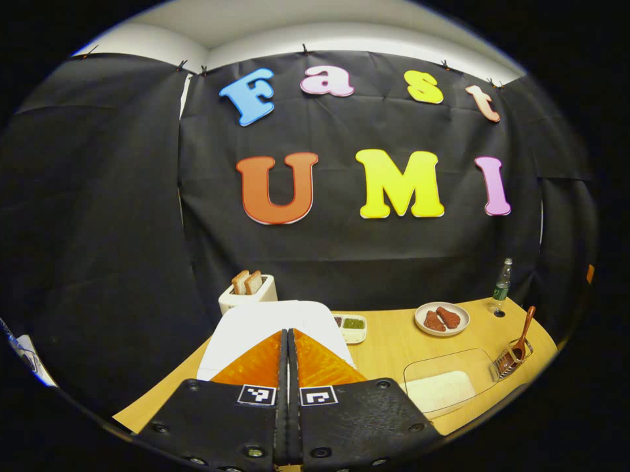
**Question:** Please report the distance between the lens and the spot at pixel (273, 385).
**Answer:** 7.5 centimetres

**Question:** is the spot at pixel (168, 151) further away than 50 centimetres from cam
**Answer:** yep

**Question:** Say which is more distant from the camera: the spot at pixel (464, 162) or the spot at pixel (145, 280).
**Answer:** the spot at pixel (464, 162)

